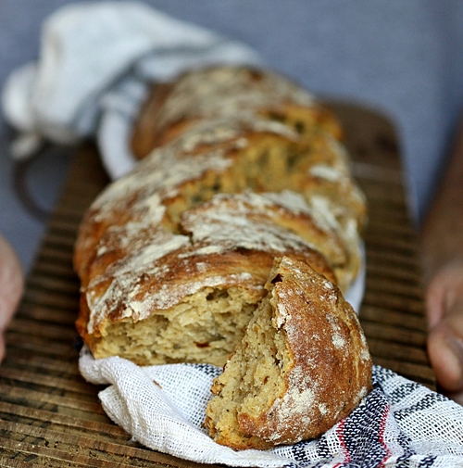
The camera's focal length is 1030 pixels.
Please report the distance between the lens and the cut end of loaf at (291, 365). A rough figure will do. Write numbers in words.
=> Four hundred sixty-four millimetres.
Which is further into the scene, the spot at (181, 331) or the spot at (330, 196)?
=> The spot at (330, 196).
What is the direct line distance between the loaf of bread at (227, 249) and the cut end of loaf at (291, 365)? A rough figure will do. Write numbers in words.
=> Eighty millimetres.
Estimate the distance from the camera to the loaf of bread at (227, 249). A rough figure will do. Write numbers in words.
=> Five hundred eighteen millimetres.
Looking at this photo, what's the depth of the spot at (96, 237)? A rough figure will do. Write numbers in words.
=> Five hundred seventy-seven millimetres.
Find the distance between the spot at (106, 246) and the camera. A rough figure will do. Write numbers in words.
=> Five hundred fifty-five millimetres.
